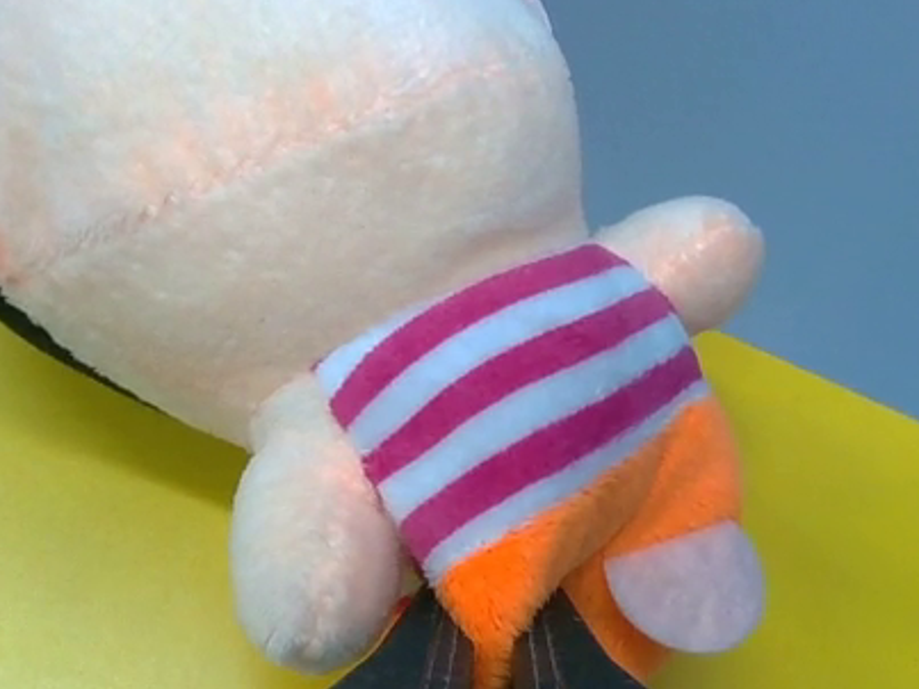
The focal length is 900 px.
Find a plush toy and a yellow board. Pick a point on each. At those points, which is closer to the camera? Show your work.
Plush toy: at (256, 172), depth ≈ 12.1 cm
Yellow board: at (3, 537), depth ≈ 17.1 cm
Comparison: 12.1 < 17.1
Answer: plush toy
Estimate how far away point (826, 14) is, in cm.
29.2
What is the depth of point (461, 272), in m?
0.135
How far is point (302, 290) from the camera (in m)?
0.130
